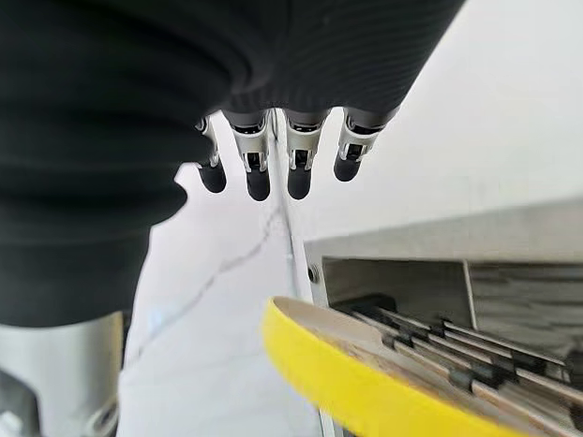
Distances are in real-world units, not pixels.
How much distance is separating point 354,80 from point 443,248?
0.15 meters

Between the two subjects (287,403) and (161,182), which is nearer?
(161,182)

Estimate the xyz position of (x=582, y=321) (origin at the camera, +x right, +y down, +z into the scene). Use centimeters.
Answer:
(15.1, 5.4, 15.5)

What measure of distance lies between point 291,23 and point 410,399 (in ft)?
0.39

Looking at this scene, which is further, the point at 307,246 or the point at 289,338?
the point at 307,246

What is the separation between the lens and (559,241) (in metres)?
0.13

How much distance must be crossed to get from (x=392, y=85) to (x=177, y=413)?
51.8 cm

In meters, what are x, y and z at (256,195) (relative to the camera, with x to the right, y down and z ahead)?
(-0.021, -0.014, 0.175)

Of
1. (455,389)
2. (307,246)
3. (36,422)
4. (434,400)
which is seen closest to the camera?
(36,422)

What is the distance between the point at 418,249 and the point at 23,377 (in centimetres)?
21.8

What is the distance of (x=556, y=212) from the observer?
0.13 metres

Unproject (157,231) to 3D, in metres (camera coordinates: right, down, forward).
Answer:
(-0.206, 0.021, 0.443)

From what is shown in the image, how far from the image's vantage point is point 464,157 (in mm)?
168

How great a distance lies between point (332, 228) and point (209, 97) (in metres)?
0.30

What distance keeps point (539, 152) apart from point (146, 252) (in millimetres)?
158

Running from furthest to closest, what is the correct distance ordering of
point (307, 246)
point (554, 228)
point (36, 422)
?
point (307, 246), point (554, 228), point (36, 422)

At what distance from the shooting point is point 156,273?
1.428ft

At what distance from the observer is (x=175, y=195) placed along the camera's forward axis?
71mm

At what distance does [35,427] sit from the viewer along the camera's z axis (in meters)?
0.06

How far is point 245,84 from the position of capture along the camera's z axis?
0.250 ft

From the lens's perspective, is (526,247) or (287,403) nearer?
(526,247)

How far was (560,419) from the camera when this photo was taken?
14.1 centimetres

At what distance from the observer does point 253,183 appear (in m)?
0.17
